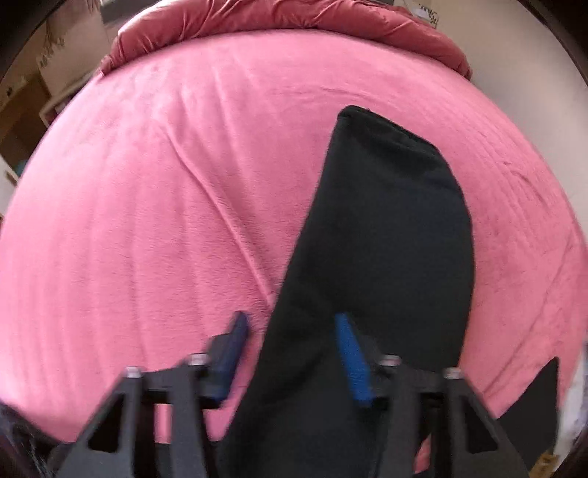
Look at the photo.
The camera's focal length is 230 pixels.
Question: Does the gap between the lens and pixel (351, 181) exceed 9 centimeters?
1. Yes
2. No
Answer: 1

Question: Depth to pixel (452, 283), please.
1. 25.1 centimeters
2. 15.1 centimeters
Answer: 2

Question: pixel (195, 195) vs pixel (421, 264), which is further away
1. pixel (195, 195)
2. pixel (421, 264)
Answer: 1

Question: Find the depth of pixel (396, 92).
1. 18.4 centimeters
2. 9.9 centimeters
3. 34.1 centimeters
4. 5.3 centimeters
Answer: 3

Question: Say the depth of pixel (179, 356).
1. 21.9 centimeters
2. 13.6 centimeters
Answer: 2

